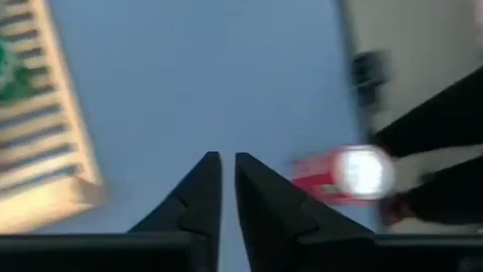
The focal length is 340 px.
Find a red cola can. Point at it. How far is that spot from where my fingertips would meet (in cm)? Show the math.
Where the fingertips would meet: pixel (227, 166), depth ≈ 11.0 cm
Red cola can: pixel (345, 176), depth ≈ 32.9 cm
Forward = object depth - fingertip depth = 32.9 - 11.0 = 21.9 cm
Right of the fingertips ≈ 13.7 cm
Down from the fingertips ≈ 4.8 cm
Straight-line distance = √(forward² + right² + down²) = √(21.9² + 13.7² + 4.8²) = 26.3 cm
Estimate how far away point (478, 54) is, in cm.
158.3
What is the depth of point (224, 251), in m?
0.41
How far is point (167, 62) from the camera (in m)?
0.46
